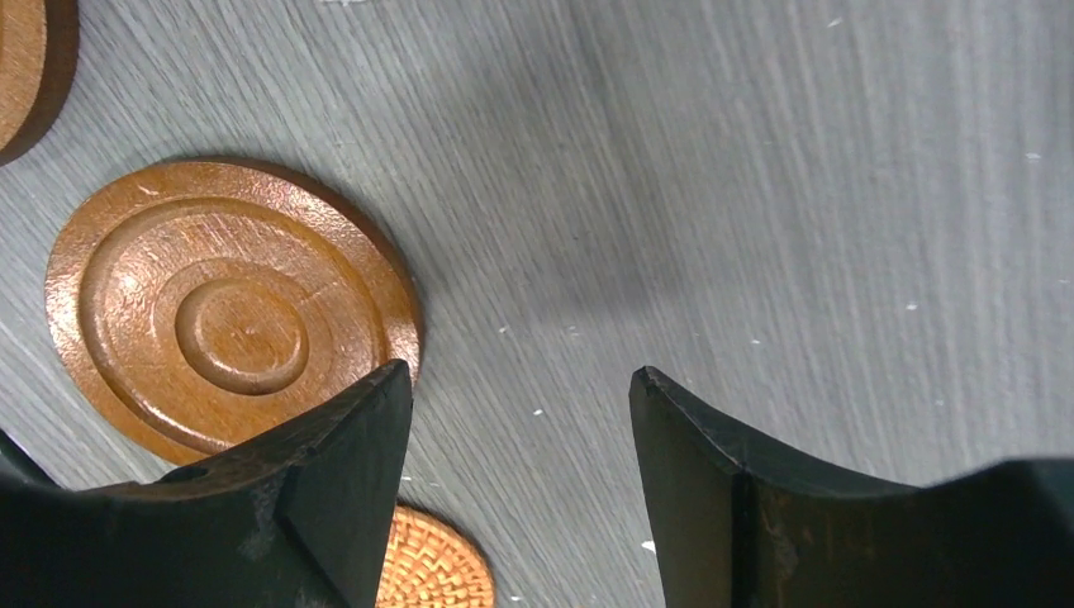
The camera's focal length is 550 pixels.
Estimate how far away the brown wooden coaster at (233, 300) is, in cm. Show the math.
Physical size: about 10.7 cm
Edges: (59, 355), (382, 236)
Size in pixels = sqrt((382 - 59)^2 + (355 - 236)^2) = 344 px
Distance from the camera = focal length * physical size / size in pixels = 550 * 10.7 / 344 = 17.1 cm
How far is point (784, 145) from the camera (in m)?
0.159
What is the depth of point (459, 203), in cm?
16.2
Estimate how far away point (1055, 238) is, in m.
0.174
